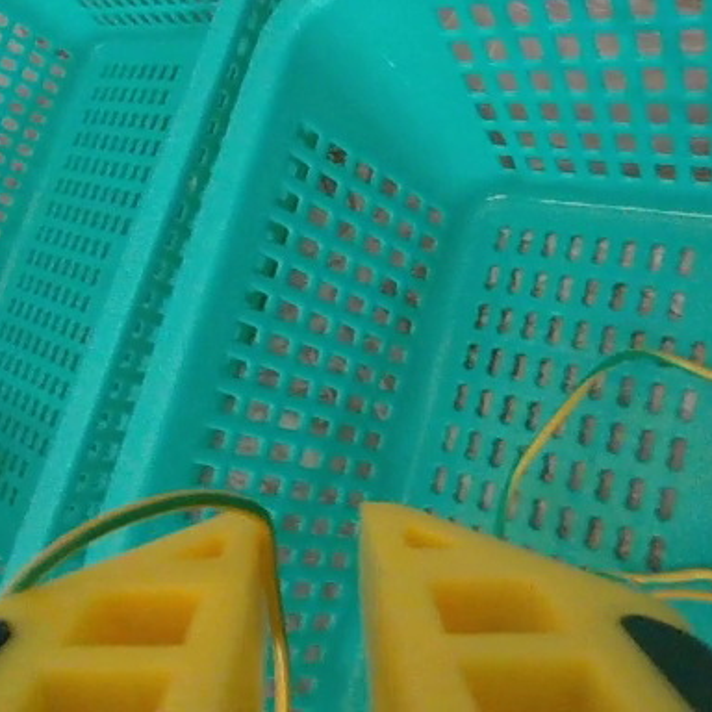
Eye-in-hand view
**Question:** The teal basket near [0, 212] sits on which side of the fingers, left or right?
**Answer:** left

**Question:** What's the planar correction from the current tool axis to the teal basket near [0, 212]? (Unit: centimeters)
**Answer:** 18.1 left, 8.1 down

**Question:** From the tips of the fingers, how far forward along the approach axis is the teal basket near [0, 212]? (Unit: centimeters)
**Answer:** 33.2

